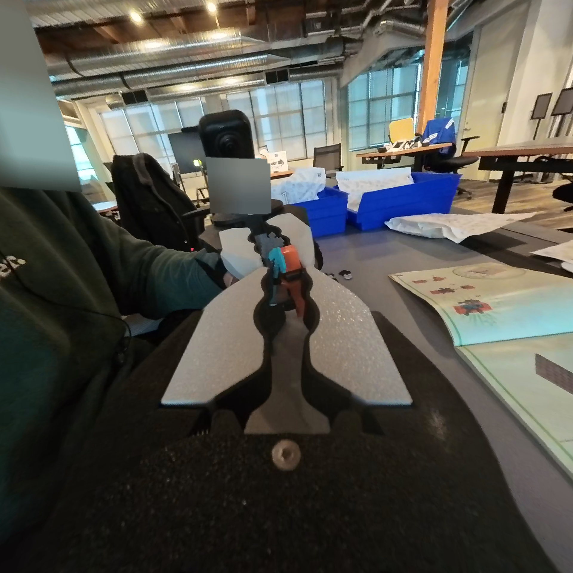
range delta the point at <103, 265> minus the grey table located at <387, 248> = -203 mm
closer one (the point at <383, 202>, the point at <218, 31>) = the point at <383, 202>
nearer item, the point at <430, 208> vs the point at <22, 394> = the point at <22, 394>
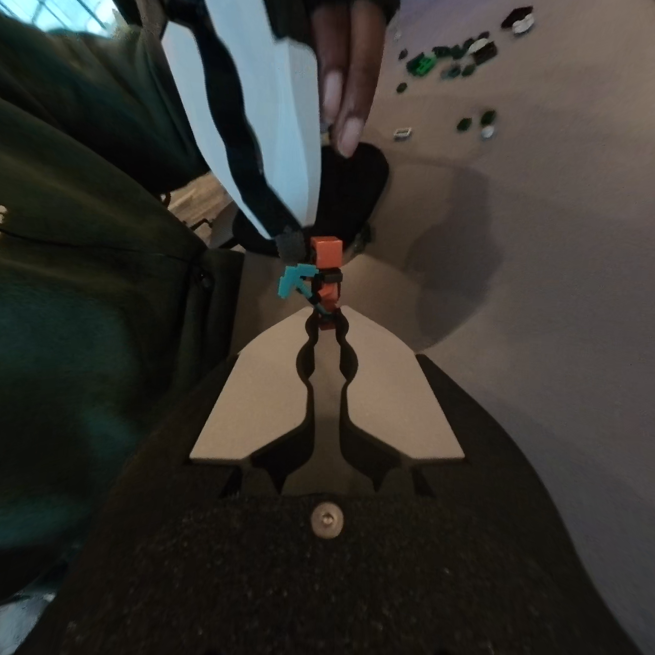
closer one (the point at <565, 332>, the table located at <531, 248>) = the point at <565, 332>
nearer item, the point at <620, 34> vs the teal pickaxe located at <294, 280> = the teal pickaxe located at <294, 280>
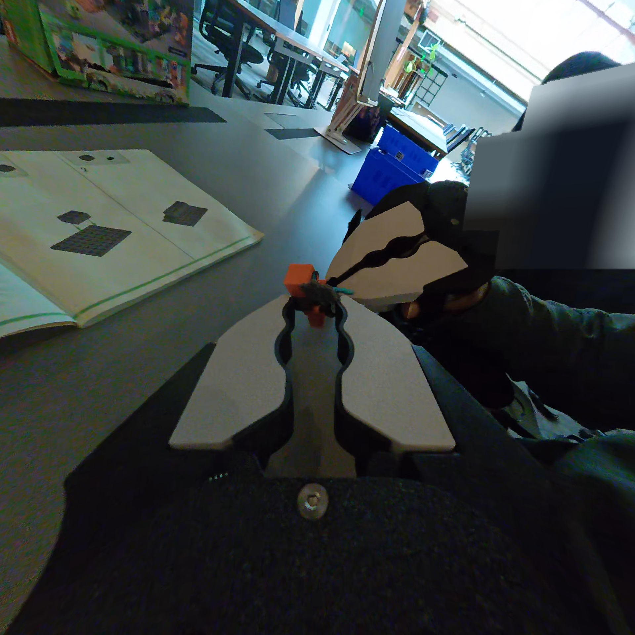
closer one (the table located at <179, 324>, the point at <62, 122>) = the table located at <179, 324>
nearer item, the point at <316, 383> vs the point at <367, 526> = the point at <367, 526>
